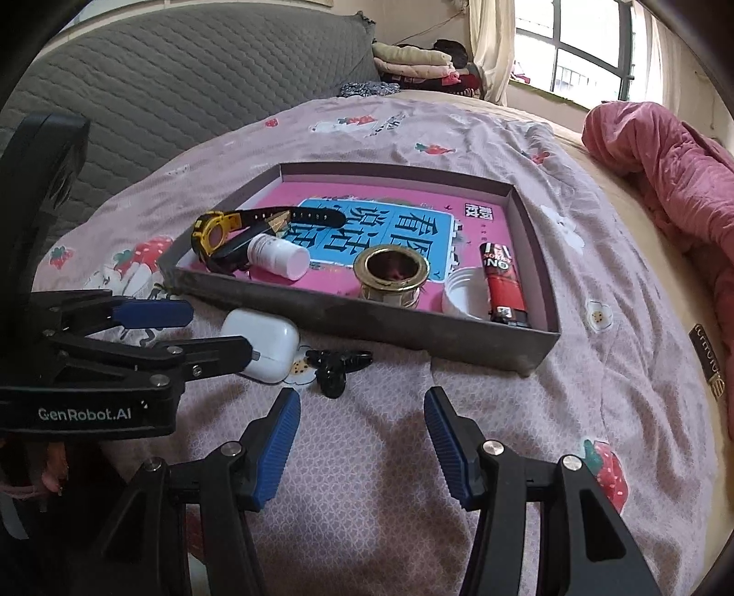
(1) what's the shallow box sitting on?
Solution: a strawberry-print bed sheet
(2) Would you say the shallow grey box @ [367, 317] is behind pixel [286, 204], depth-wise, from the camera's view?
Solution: No.
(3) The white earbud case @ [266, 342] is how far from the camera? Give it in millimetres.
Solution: 168
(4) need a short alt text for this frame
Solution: Black robot grippers with blue pads face a shallow box of small items on a patterned bed.
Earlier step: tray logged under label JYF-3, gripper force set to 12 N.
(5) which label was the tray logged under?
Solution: The tray was logged under JYF-3.
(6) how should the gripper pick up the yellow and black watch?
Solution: Grip it by the case and lift slowly so the loose strap doesn't drag other items along.
